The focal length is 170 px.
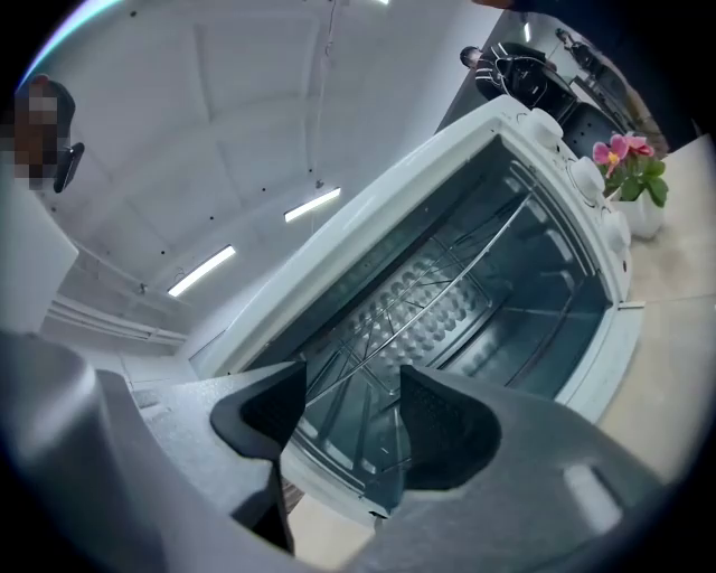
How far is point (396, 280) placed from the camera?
0.342 metres

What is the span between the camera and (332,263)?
10.1 cm

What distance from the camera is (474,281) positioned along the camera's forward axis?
0.304m

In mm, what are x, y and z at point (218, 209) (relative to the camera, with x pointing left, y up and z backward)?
(2515, 1366, -2485)

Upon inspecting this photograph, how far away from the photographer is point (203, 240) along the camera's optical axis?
8.575ft

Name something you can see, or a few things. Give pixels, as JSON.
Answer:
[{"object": "rack", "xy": [442, 292]}]

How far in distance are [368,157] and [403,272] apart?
409.9cm

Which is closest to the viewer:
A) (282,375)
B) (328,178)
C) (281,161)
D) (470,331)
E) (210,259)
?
(282,375)

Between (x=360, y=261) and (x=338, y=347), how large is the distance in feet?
0.937

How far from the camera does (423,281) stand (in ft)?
1.091

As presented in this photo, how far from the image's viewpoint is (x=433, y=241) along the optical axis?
1.078ft

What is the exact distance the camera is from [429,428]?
6.1 cm

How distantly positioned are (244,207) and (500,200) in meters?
3.886

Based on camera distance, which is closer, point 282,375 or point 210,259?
point 282,375

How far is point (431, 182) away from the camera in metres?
0.098

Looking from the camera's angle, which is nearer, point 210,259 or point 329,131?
point 210,259

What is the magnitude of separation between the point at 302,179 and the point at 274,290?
411.8 cm

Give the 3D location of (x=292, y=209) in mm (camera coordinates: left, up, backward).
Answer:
(1109, 1314, -2772)
